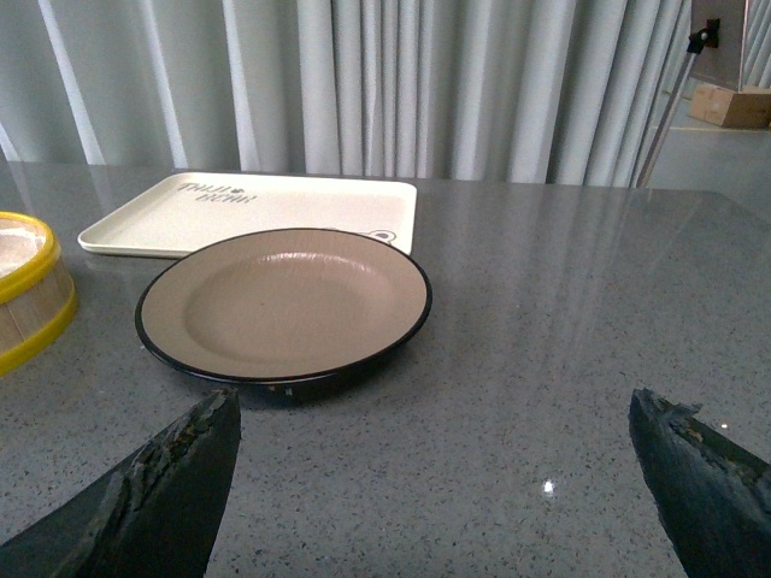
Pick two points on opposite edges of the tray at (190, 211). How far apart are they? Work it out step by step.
Real span ≈ 38.7 cm
Opposite edges: (109, 214), (413, 214)
Span in pixels = 413 − 109 = 304 px
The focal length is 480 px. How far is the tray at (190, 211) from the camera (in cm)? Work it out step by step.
Depth = focal length × real span / span in pixels = 480 × 38.7 / 304 = 61.1 cm
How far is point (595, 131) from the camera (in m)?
0.743
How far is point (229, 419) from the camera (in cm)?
9.6
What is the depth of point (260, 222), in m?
0.619
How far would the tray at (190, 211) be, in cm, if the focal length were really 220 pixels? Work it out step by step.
Depth = focal length × real span / span in pixels = 220 × 38.7 / 304 = 28.0 cm
